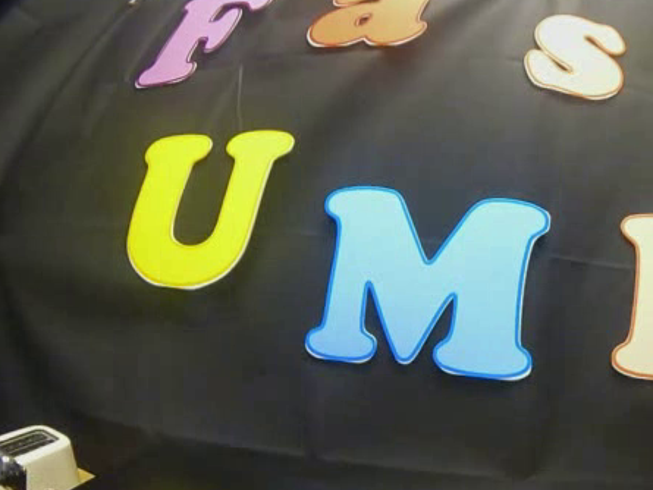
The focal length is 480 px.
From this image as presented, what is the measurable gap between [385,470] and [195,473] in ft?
0.916

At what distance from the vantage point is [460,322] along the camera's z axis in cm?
60.4

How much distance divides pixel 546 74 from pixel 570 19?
17.4cm

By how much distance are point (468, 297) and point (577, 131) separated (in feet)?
1.101

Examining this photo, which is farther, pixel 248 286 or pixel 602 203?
pixel 248 286

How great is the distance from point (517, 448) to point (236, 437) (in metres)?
0.443

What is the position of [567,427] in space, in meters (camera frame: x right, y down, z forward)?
(0.314, 0.281, 0.523)

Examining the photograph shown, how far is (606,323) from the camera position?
540 mm

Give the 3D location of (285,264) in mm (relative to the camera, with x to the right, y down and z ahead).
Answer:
(-63, 31, 716)

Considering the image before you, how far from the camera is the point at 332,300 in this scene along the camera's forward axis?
26.64 inches

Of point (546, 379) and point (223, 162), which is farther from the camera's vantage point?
point (223, 162)

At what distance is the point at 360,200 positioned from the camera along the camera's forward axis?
0.697 meters

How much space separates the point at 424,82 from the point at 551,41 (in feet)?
0.770

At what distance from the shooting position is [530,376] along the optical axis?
0.560 m

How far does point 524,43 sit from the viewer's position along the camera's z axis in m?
0.700

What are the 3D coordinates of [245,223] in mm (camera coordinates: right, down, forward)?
(-132, -42, 743)

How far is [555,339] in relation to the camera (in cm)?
55.9

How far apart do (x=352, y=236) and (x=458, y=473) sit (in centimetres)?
41.0

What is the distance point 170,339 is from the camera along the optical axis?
0.756 meters

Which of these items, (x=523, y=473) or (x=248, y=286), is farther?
(x=248, y=286)

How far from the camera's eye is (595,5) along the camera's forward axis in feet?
2.309
